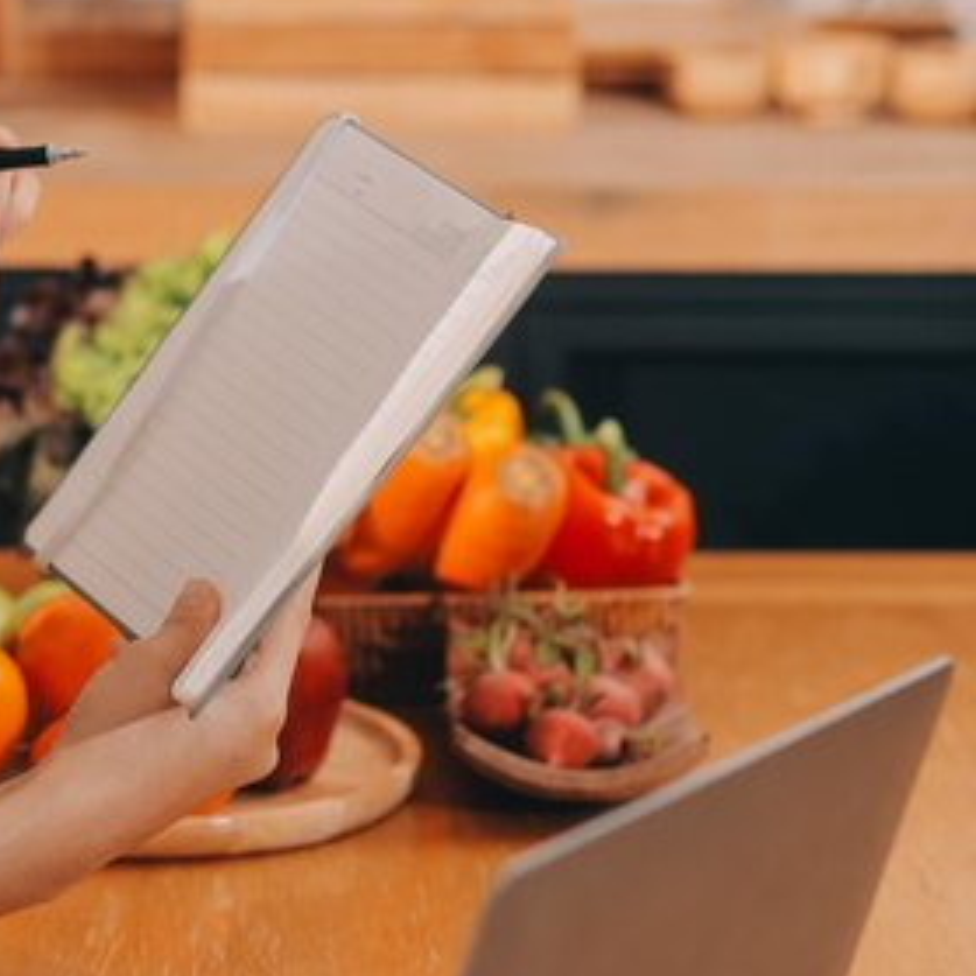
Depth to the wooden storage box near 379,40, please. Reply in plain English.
4.11 m.
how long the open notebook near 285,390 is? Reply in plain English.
Looks like 0.20 m.
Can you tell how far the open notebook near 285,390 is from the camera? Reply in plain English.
Roughly 2.07 m from the viewpoint.
